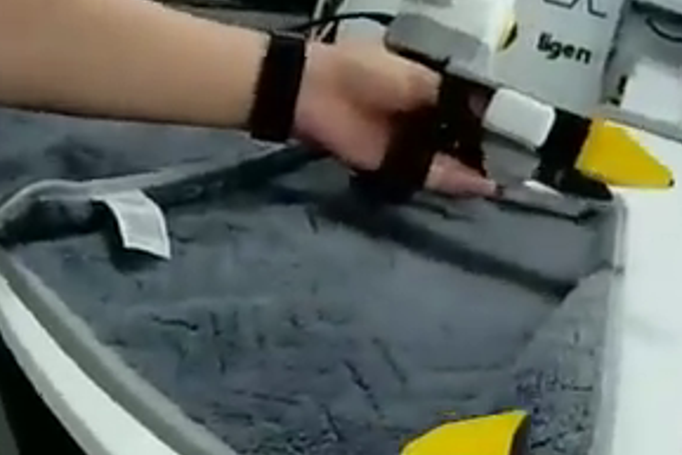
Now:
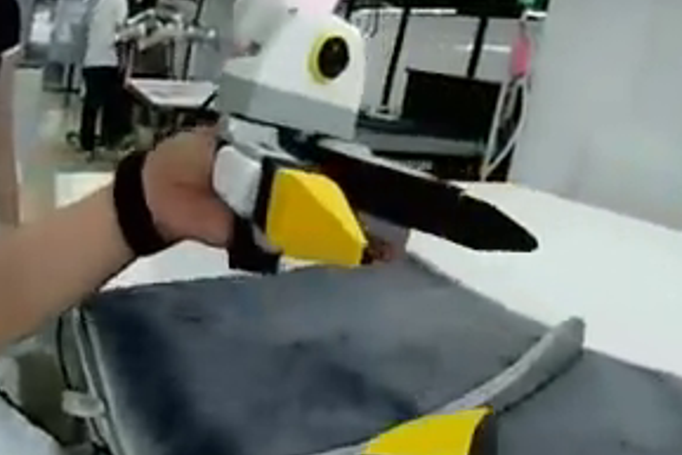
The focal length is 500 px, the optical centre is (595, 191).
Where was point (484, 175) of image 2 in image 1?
hidden
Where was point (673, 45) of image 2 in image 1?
out of view
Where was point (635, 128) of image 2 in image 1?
hidden
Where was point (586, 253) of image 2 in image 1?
hidden
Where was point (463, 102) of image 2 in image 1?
out of view
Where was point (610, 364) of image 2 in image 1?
hidden
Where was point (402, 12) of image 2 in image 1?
out of view
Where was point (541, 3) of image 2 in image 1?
out of view
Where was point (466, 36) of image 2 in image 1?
out of view
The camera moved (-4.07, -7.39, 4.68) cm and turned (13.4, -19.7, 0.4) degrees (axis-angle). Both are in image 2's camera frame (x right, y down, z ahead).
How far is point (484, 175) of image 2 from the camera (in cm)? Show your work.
In image 1: hidden, so can't triangulate
Depth ≈ 303.4 cm
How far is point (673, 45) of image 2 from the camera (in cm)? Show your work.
In image 1: out of view, so can't triangulate
Depth ≈ 274.8 cm
